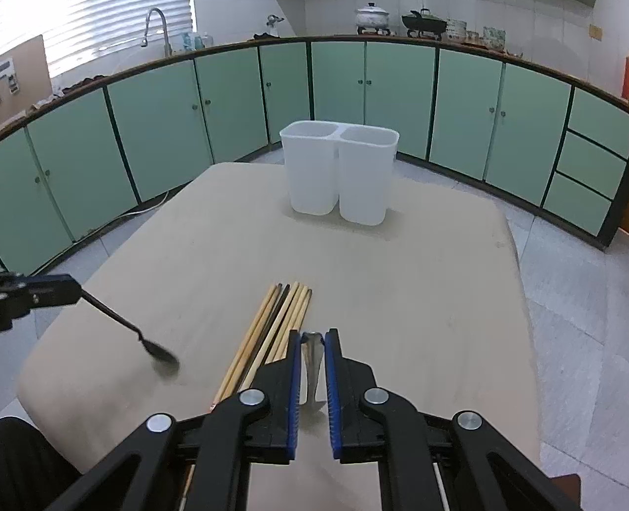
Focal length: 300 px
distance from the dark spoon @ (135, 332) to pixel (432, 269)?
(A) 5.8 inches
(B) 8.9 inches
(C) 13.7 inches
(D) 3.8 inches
C
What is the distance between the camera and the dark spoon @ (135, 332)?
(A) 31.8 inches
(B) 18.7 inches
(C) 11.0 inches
C
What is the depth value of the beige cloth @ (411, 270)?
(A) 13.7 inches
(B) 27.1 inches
A
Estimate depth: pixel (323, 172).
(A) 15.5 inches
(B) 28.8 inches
A
